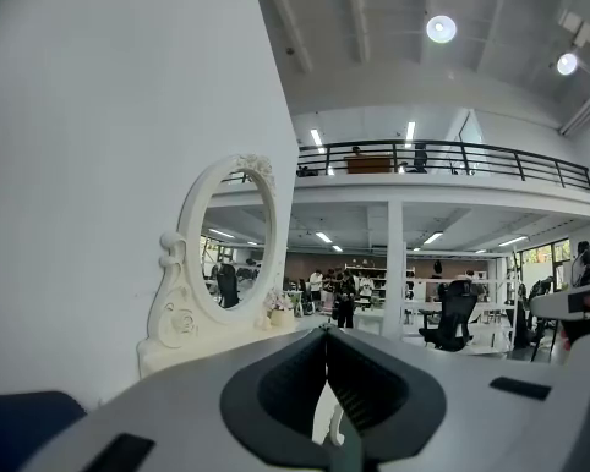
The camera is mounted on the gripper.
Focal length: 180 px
### Estimate the distance from the camera to pixel column 410, row 358. In metres, please.
About 0.06 m.

### depth of pixel column 309, row 179 relative to pixel column 214, row 148, how much more
In metres, please.
About 2.58 m.

### Give the 3D distance separating pixel column 410, row 358 and pixel column 313, row 104. In metres, please.
About 4.70 m.

### Pixel column 313, row 104 and pixel column 394, row 292: which one is nearer to the camera?
Pixel column 394, row 292.

### Which has more distance from the camera: pixel column 240, row 157 or pixel column 375, row 152?
Pixel column 375, row 152.

